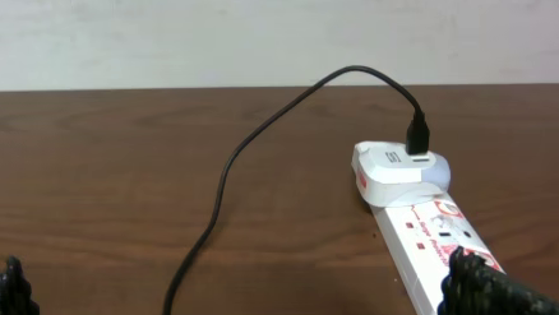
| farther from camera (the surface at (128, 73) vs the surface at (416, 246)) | surface at (128, 73) |
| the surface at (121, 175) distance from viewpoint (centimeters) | 41 |
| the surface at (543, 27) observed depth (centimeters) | 60 |
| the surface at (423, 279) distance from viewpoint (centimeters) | 28 |
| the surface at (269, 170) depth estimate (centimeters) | 42 |
